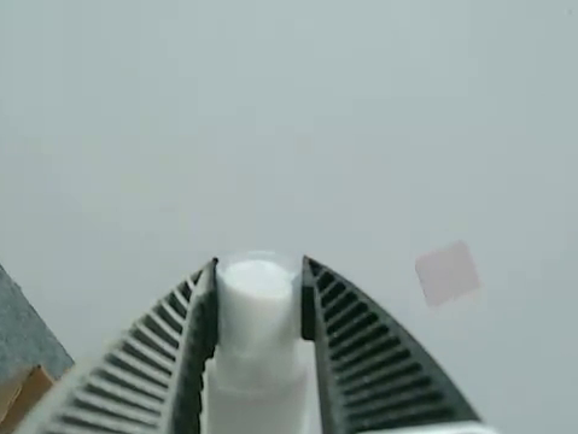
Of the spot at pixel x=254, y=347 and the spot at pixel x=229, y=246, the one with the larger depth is the spot at pixel x=229, y=246.
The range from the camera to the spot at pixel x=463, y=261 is 22.8 inches.
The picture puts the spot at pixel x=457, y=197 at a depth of 22.1 inches.
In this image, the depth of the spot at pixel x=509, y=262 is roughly 23.0 inches.
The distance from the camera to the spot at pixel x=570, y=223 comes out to 23.0 inches.
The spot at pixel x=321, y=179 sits 21.1 inches from the camera.
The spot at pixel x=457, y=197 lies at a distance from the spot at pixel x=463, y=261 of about 2.8 inches.
